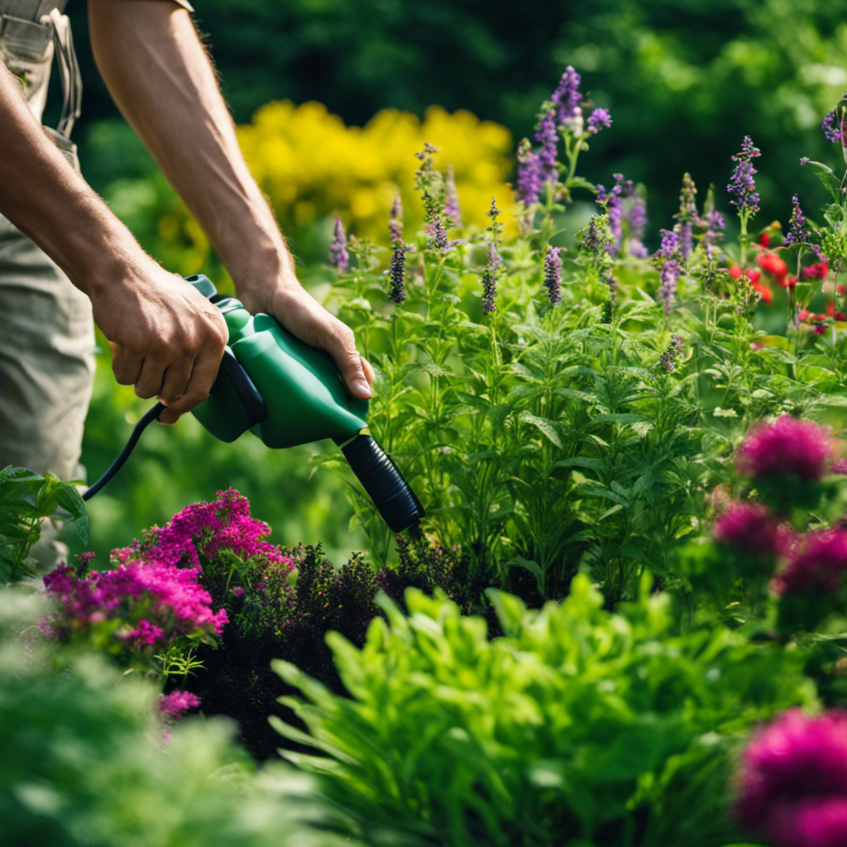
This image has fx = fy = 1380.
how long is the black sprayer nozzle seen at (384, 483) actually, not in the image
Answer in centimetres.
9.4
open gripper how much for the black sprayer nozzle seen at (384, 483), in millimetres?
34
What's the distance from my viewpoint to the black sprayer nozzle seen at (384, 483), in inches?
48.5
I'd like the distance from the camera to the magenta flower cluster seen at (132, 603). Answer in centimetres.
97.3
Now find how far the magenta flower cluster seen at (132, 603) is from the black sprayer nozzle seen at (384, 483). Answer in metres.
0.318
